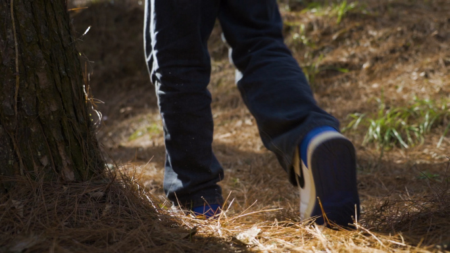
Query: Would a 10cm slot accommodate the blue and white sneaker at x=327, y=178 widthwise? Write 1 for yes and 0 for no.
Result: 0
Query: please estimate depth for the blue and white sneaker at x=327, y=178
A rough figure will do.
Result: 118cm
